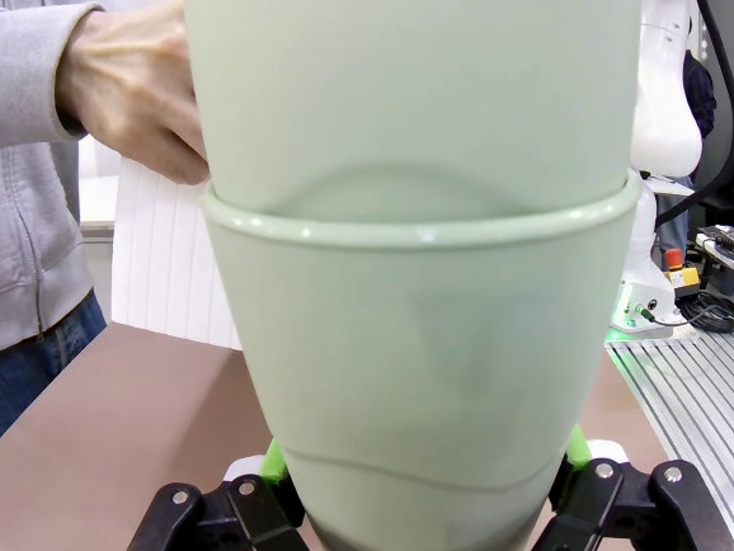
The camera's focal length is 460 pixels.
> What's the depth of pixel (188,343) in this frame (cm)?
approximately 50.1 cm
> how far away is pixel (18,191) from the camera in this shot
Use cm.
approximately 43.7 cm
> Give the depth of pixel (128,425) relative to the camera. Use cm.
approximately 36.9 cm
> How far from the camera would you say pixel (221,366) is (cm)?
approximately 46.1 cm
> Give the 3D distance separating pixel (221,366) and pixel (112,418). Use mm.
approximately 129 mm
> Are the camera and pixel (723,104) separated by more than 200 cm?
yes
